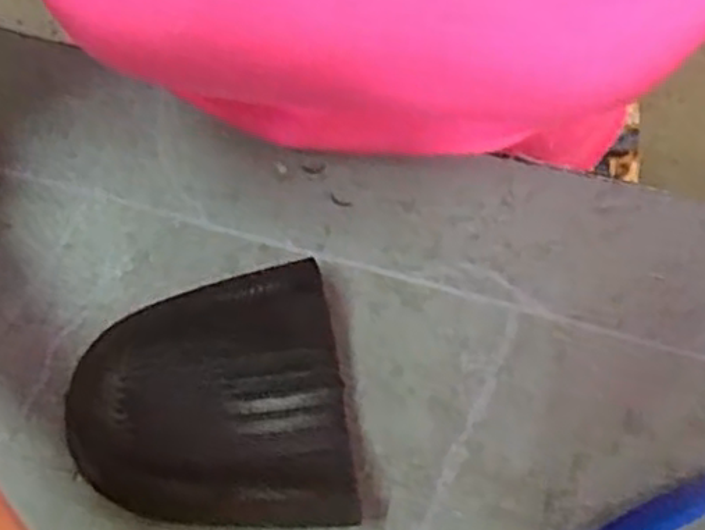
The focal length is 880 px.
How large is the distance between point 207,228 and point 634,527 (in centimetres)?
20.6

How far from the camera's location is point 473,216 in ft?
1.225

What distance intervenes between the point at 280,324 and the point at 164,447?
2.49 inches

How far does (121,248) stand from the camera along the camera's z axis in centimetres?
36.9

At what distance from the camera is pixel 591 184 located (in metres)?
0.380

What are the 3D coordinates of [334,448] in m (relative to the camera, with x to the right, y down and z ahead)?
(-0.007, 0.068, 0.332)

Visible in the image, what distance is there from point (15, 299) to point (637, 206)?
0.268m

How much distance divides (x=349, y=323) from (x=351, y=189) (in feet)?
0.189

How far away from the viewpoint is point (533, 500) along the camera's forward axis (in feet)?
1.153

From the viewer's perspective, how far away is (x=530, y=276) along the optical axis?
1.217ft

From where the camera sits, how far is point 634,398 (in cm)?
36.5

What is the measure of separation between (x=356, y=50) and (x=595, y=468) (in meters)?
0.197

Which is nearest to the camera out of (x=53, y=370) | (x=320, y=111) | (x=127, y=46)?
(x=127, y=46)

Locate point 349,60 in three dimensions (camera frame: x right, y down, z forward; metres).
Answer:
(-0.001, -0.064, 0.270)

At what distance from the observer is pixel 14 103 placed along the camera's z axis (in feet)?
1.253

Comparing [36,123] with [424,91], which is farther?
[36,123]

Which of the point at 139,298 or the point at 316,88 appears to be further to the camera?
the point at 139,298

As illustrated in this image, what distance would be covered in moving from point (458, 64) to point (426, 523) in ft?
0.599

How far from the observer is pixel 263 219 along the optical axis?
370mm

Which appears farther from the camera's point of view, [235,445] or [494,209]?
[494,209]

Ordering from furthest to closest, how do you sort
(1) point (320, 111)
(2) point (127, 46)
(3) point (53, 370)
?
(3) point (53, 370) → (1) point (320, 111) → (2) point (127, 46)

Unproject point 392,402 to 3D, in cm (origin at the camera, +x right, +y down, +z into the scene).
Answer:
(1.6, 5.6, 36.0)

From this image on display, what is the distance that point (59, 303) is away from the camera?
0.365 m
